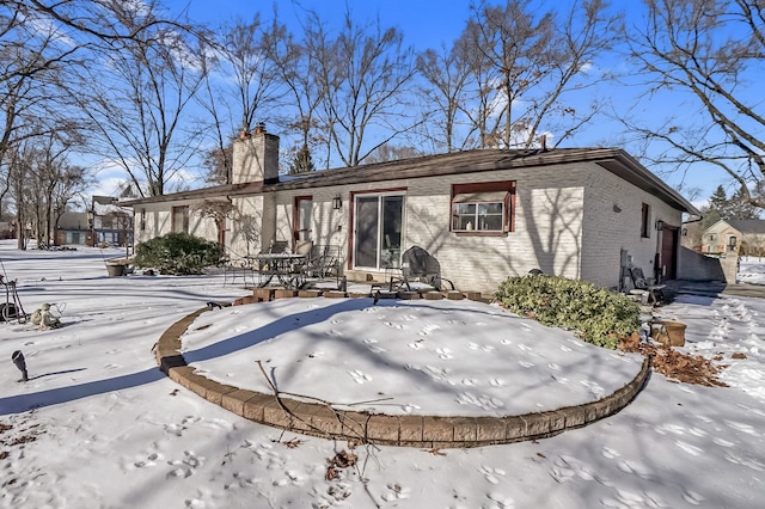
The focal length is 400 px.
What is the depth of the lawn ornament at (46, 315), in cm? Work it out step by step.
Edge pixels: (30, 317), (60, 317)
Actual size: about 30.9 cm
Size in pixels = 60 - 30 = 30 px
Depth = focal length * actual size / size in pixels = 400 * 30.9 / 30 = 412.0 cm
